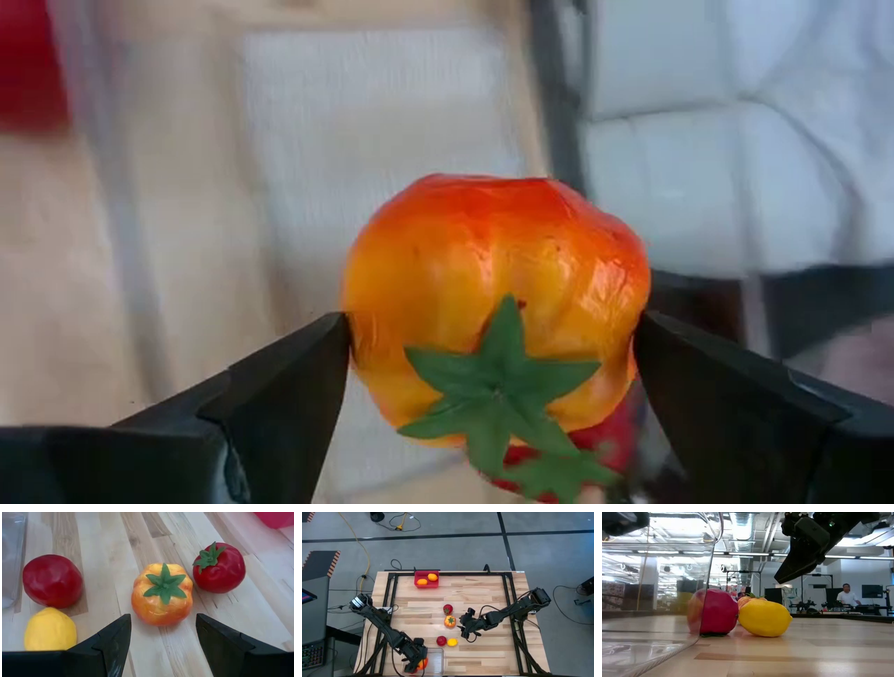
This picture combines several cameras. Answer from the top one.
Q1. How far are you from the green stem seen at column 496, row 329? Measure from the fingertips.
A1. Around 0.019 m to the green stem seen at column 496, row 329.

